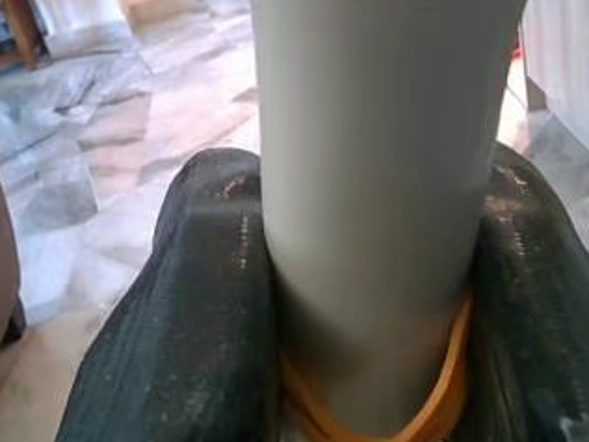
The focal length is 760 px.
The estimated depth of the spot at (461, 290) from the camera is 0.071 m.
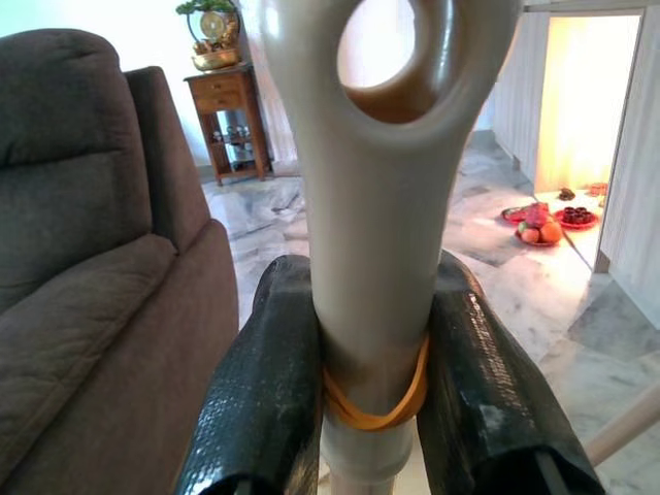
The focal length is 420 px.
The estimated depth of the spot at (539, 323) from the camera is 1.216 m.
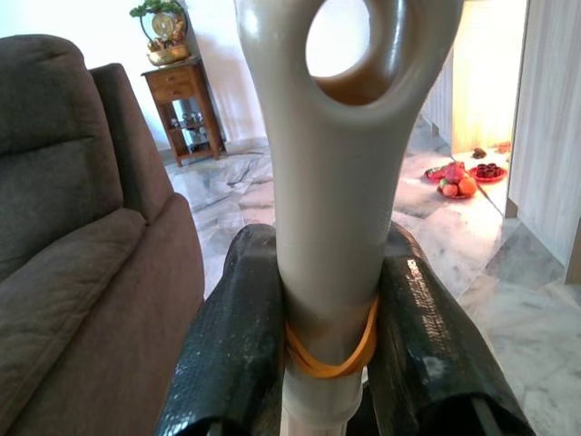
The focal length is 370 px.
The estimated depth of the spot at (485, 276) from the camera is 1.172 m.
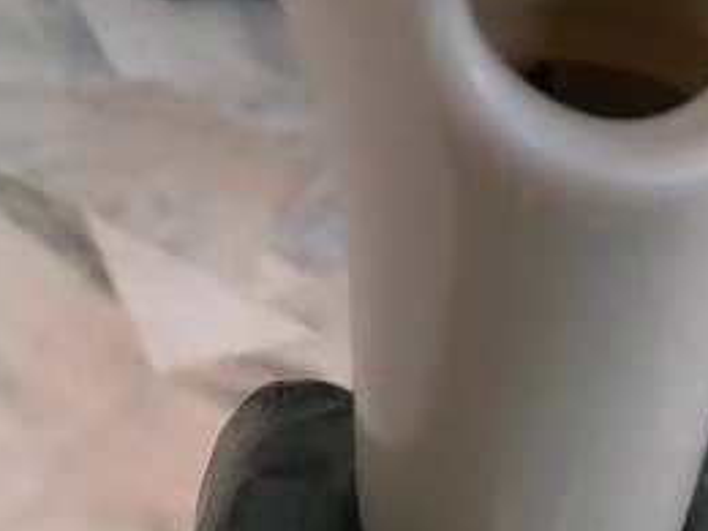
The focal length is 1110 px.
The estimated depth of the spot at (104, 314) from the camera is 1.176 m.
